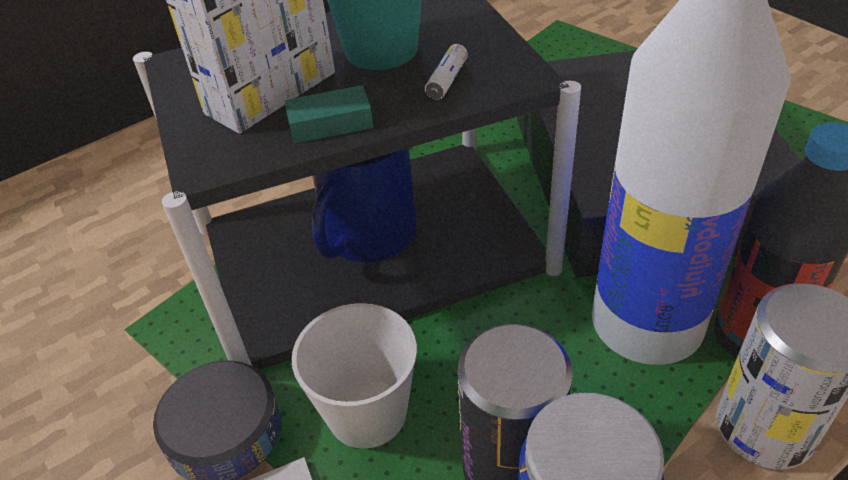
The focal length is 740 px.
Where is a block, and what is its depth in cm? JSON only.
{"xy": [329, 114], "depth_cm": 47.5}
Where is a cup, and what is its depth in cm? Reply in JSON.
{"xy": [357, 371], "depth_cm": 56.1}
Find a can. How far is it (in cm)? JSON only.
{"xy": [506, 395], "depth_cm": 41.3}
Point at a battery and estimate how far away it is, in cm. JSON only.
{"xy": [446, 72], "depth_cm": 50.6}
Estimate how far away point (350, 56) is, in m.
0.539
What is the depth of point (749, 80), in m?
0.396
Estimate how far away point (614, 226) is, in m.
0.507
